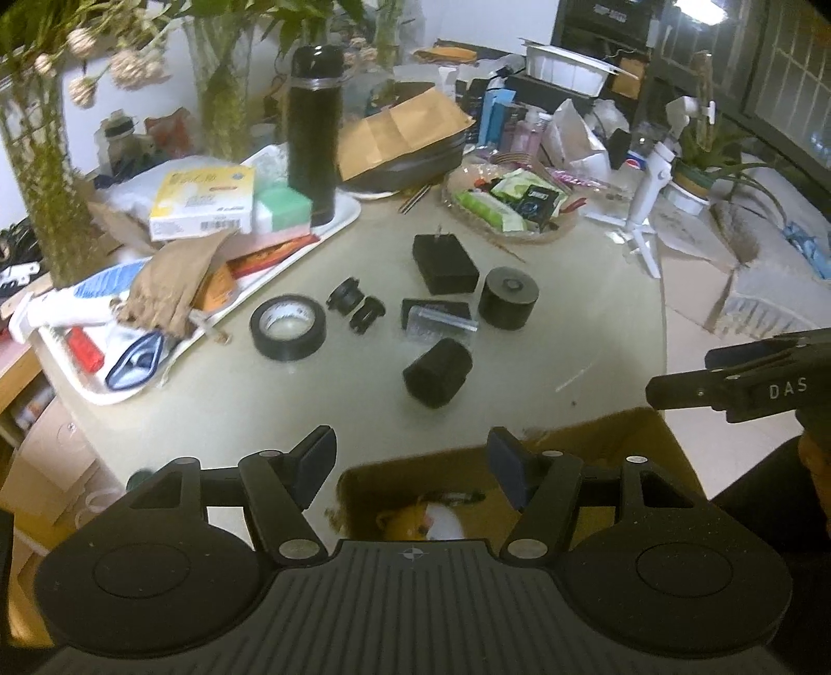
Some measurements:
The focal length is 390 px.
How wide is the tape roll at pixel (286,326), for grasping purposes (millimeters)? Write numbers in words.
=> Seventy millimetres
For this image, determine the depth of the white tray at pixel (91,388). Give it in millimeters. Write numbers in words.
=> Two hundred fifty-nine millimetres
Can you tell how far the tall black flask at pixel (316,66) is from the camera (millimeters)? Write numbers in words.
=> Three hundred thirty-five millimetres
